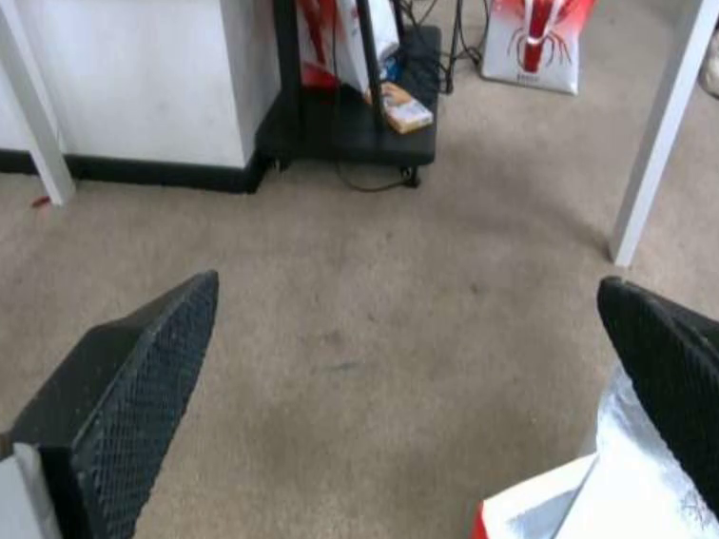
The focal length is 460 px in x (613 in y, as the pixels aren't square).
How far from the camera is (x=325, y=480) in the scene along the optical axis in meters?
0.634

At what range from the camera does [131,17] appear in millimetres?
917

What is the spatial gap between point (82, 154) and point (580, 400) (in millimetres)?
1130

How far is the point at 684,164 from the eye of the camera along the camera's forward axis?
1.133 metres

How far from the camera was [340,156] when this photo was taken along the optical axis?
3.492 feet

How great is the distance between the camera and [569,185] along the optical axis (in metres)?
1.081

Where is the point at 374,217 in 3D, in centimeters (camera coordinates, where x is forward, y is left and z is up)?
(101.3, -3.3, 8.5)

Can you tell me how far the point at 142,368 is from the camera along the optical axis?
0.082 meters

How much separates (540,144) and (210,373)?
92.6 cm

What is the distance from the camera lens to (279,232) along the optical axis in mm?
985

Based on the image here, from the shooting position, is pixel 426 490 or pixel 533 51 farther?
pixel 533 51

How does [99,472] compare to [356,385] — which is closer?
[99,472]

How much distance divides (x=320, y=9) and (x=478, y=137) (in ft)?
1.576

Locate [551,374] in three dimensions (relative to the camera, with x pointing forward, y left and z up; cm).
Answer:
(73.9, -30.9, -12.7)

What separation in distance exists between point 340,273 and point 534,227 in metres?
0.424

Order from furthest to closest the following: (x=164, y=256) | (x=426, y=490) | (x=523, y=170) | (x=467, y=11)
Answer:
(x=467, y=11) > (x=523, y=170) > (x=164, y=256) > (x=426, y=490)

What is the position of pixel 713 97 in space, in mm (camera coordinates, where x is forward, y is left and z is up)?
(1369, -1075, 392)

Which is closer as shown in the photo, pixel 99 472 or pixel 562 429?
pixel 99 472

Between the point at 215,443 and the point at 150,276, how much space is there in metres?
0.355

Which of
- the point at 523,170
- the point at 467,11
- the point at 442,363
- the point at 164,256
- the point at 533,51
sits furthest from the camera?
the point at 467,11

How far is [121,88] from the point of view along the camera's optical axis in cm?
99.9

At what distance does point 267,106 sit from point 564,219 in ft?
2.384

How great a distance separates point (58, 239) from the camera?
98.7 cm
